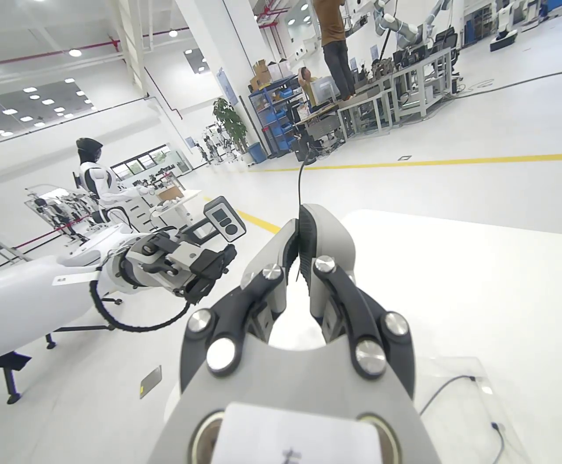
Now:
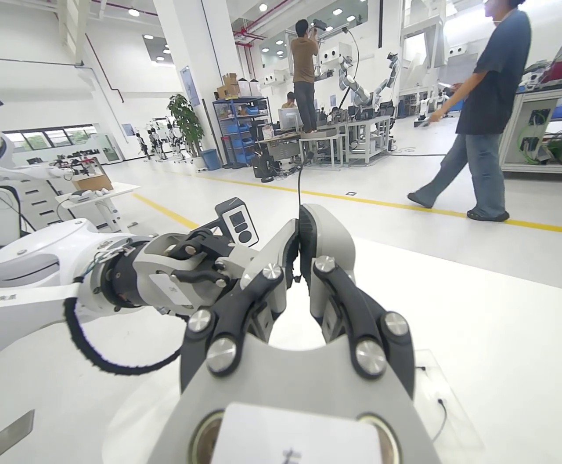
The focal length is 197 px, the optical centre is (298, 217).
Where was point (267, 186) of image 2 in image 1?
[311, 167]
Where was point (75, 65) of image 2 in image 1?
[144, 98]
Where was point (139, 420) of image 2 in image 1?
hidden
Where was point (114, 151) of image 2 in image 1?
[184, 163]
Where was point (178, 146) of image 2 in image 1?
[229, 147]
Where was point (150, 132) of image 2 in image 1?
[206, 139]
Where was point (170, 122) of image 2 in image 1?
[219, 126]
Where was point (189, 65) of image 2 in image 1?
[223, 66]
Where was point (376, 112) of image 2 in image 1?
[431, 49]
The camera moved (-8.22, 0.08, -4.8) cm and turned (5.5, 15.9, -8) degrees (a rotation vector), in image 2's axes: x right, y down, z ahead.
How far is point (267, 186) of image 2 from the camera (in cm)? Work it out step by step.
In image 1: (311, 167)
Lens distortion: small
Without the rotation = (311, 167) rotated by (-5.5, -15.9, 8) degrees = (262, 185)
Shift in x = 262 - 267 = -5 px, too small to triangulate
Estimated depth ≈ 352.2 cm
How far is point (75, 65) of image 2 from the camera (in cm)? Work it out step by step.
In image 1: (144, 98)
Lens distortion: small
Without the rotation = (144, 98) rotated by (-5.5, -15.9, 8) degrees = (69, 63)
Shift in x = 69 - 75 = -6 px, too small to triangulate
Estimated depth ≈ 505.8 cm
